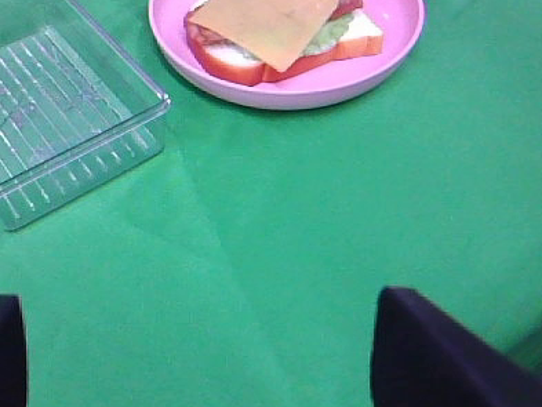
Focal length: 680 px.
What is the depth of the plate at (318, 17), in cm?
51.2
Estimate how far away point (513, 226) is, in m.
0.424
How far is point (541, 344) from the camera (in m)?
0.422
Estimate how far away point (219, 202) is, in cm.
44.4
